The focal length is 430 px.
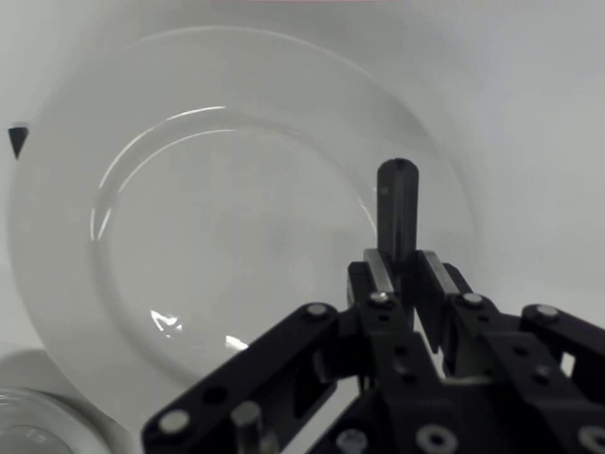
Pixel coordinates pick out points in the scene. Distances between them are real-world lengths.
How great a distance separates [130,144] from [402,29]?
157 millimetres

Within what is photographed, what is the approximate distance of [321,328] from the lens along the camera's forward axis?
113 millimetres

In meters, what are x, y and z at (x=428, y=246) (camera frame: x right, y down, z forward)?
(0.070, 0.011, 0.236)

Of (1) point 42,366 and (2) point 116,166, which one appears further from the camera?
(1) point 42,366

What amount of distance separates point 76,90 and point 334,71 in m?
0.134

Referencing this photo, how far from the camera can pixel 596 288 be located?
24.1cm

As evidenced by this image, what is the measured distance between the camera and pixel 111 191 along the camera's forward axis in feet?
0.827

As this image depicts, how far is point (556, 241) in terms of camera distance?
23.7cm

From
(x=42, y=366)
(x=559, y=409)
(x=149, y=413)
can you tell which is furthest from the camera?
(x=42, y=366)

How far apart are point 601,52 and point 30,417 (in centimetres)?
40.9

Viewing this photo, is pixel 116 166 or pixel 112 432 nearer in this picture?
pixel 116 166

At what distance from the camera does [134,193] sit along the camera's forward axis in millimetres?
253

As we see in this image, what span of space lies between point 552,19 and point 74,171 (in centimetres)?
26.1

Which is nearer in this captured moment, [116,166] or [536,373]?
[536,373]

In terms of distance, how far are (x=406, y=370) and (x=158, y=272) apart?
210 millimetres

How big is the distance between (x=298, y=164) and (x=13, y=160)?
17.0 cm

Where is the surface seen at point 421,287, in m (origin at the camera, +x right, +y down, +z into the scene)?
(0.043, 0.022, 0.155)

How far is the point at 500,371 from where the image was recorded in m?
0.091

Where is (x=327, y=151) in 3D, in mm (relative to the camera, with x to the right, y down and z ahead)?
(14, -41, 233)

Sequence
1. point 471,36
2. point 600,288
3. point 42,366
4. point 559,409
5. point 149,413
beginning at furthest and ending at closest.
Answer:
point 42,366 → point 149,413 → point 600,288 → point 471,36 → point 559,409

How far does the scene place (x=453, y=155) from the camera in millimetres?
228

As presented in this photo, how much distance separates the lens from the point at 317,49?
208 mm

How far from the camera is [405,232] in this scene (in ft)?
0.537
